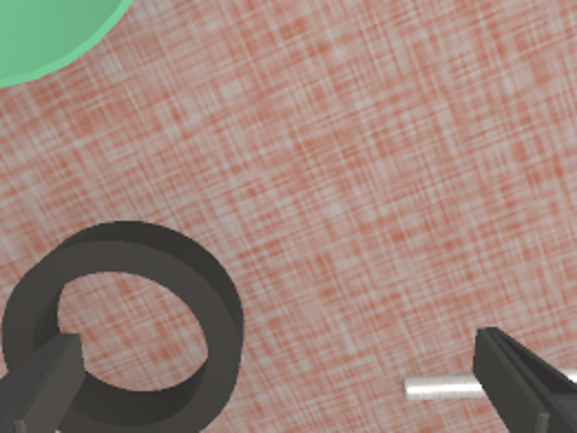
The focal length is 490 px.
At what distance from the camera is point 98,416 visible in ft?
0.751

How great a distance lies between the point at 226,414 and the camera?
0.833ft

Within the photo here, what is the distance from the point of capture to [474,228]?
0.222 metres

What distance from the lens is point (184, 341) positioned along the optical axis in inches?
9.47

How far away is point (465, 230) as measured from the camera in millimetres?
222

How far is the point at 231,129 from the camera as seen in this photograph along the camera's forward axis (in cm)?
20.7
